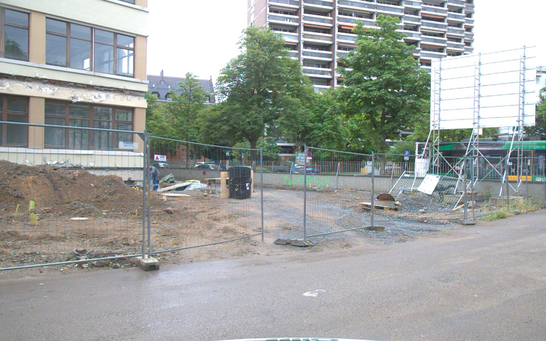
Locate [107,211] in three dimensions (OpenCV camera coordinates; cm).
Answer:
(-531, 130, 1431)

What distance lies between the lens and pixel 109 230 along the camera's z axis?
10.7 m

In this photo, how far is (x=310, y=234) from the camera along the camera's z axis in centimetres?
1145

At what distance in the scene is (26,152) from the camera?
927 inches

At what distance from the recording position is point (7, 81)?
23.0m

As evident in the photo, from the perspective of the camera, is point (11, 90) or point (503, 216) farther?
point (11, 90)

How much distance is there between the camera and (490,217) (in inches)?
596

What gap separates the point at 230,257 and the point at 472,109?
1850 centimetres

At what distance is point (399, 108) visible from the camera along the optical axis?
30.0 m

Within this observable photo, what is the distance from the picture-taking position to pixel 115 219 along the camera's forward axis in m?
12.8

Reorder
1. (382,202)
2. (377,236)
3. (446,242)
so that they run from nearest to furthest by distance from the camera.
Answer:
(446,242), (377,236), (382,202)

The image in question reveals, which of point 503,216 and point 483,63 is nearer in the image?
point 503,216

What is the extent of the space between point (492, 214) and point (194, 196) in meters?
13.1

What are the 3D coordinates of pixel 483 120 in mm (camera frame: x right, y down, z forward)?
(9977, -2196, 22291)

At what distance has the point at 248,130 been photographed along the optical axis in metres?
41.5

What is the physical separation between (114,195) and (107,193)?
0.83ft

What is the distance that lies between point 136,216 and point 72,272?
6268 millimetres

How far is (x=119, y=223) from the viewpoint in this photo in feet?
38.8

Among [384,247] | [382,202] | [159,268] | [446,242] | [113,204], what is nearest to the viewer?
[159,268]

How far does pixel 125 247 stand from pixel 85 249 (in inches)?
27.3

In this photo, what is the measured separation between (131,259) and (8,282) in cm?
196

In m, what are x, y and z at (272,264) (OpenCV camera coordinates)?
(-0.09, 1.51, 7.48)
